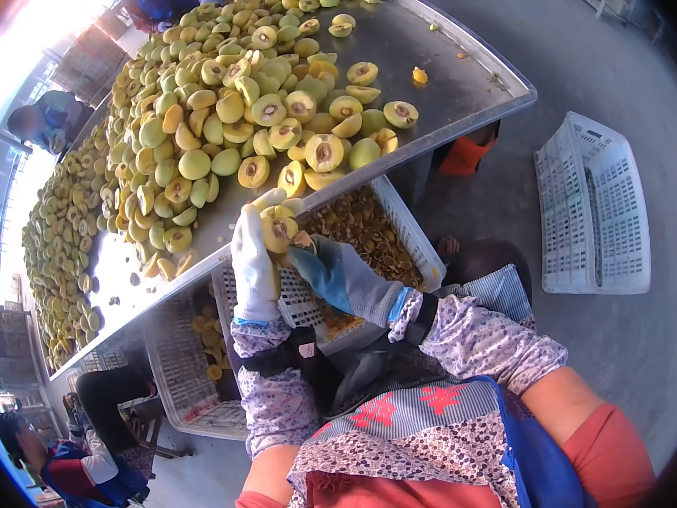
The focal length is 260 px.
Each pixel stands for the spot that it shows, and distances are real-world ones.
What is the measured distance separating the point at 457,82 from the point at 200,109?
0.485 m

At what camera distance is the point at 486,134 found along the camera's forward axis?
1.787 ft

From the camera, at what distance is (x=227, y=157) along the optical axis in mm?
422

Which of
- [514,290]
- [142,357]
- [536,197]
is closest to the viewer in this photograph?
[514,290]

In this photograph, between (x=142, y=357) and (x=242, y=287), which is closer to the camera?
(x=242, y=287)

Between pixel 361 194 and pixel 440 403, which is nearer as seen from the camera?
pixel 440 403

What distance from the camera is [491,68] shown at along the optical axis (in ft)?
1.181

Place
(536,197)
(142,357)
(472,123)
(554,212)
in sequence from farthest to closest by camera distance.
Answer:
(142,357) > (536,197) > (554,212) > (472,123)

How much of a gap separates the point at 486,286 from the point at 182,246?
513mm

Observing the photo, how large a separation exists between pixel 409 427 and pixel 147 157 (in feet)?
1.977

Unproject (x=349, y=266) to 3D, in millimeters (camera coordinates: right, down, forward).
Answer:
(12, 15, 300)

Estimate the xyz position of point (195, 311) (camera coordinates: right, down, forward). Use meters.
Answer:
(-0.520, 0.213, 0.834)

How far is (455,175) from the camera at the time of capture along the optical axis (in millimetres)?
722

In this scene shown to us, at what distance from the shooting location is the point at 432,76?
1.332 ft

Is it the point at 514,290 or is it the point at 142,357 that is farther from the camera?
the point at 142,357

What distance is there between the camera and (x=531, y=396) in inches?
6.94

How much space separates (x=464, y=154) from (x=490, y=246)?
1.341 feet

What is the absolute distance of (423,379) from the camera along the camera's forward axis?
32.6 cm

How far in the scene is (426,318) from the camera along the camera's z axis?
273mm

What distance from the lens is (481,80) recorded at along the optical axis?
1.246ft

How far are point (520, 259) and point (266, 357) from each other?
36.5 cm

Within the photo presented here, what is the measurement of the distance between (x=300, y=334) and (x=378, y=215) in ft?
1.502

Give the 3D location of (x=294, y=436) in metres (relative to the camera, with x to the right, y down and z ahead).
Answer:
(-0.057, 0.242, 0.279)
